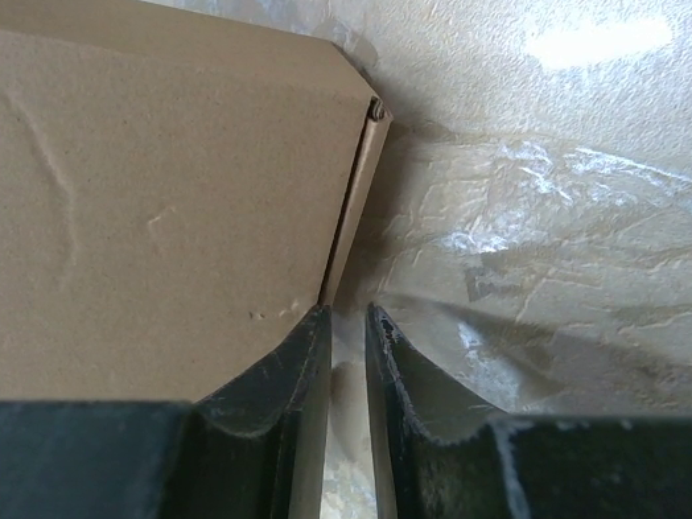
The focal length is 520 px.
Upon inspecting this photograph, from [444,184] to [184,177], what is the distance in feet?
0.229

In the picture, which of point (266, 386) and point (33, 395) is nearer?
point (266, 386)

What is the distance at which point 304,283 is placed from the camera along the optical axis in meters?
0.145

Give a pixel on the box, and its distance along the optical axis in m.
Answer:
(116, 193), 0.122 m

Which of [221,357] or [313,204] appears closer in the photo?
[313,204]

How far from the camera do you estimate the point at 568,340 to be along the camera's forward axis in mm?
127

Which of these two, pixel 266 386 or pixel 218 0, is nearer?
pixel 266 386

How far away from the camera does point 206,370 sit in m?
0.156

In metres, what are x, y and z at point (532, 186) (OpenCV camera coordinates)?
(0.045, -0.018, 0.126)

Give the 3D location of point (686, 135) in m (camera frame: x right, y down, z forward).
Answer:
(0.066, -0.024, 0.099)

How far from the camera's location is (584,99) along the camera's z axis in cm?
11.2

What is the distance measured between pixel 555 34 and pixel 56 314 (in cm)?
14.1

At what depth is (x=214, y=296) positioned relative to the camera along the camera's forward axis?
0.465 feet

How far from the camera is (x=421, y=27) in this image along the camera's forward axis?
0.462 feet

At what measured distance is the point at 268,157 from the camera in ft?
0.405

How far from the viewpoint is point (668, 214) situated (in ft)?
0.342

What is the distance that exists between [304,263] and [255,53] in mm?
55

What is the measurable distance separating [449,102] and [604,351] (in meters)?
0.074
